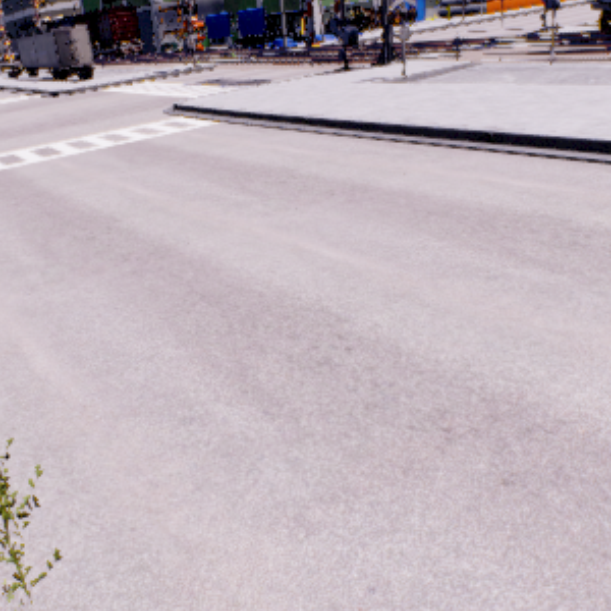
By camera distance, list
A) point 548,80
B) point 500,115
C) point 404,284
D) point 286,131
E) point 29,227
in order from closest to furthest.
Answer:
point 404,284 < point 29,227 < point 500,115 < point 286,131 < point 548,80

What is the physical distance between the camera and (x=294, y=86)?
23.8 m

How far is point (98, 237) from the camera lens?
32.3 ft

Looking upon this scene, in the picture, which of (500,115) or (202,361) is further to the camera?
(500,115)

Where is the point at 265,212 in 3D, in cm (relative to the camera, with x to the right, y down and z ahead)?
(-66, -147, 1019)

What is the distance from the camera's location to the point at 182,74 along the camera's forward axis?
127 feet

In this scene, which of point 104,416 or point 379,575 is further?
point 104,416

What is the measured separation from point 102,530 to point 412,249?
5.28 m

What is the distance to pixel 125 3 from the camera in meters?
71.0

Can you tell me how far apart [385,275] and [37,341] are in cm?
388

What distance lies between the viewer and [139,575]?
3731mm

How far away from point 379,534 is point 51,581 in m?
1.94

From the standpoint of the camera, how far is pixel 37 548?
155 inches

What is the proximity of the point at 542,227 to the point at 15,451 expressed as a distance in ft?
21.8

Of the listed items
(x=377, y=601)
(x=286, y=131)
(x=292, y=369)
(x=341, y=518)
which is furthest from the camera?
(x=286, y=131)

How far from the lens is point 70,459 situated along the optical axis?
4.76 metres

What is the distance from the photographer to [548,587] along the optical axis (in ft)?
11.7

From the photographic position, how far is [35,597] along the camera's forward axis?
361cm

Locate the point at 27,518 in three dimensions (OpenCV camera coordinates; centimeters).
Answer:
(-186, 141, 420)

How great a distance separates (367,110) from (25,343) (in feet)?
40.1

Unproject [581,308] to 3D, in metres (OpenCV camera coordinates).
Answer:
(2.51, 0.01, 6.39)

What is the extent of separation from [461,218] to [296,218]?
91.9 inches
